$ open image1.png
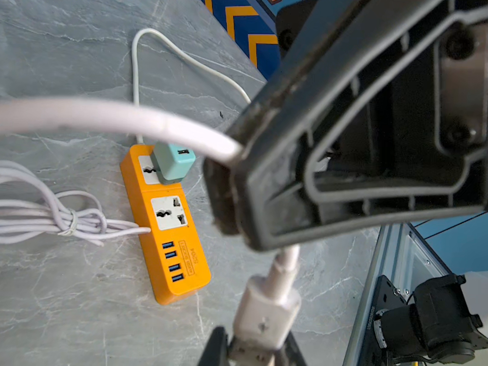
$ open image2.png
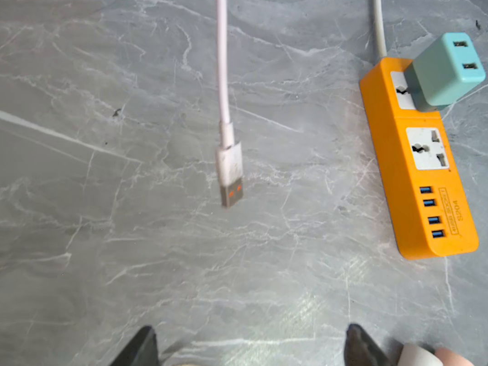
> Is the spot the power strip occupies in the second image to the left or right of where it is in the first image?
right
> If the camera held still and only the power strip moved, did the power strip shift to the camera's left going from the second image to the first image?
yes
